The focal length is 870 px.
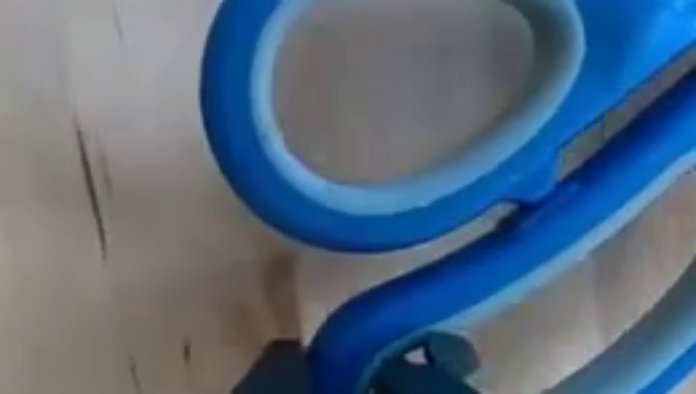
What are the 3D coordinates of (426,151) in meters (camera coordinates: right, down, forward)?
(0.011, -0.006, 0.123)

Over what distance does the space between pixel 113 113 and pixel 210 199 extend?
0.017 metres

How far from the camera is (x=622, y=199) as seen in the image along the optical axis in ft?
0.357

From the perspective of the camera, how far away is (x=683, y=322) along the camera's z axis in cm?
11.8

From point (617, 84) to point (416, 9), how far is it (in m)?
0.030

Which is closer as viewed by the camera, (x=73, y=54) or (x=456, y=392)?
(x=456, y=392)

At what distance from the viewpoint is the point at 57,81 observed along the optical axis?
0.372ft

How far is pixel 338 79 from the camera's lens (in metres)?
0.121

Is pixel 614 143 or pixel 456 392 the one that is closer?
pixel 456 392

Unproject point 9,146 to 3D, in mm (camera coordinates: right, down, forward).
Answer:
(-45, -7, 112)

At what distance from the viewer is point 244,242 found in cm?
11.8

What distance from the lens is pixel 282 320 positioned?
0.390 feet

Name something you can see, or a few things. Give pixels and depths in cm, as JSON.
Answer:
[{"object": "scissors", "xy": [343, 344], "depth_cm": 10.4}]

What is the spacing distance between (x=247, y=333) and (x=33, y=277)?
3.0 centimetres

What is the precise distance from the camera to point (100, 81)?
11.4cm

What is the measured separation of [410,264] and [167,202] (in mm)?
34

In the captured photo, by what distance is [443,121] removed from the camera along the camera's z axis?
123 mm
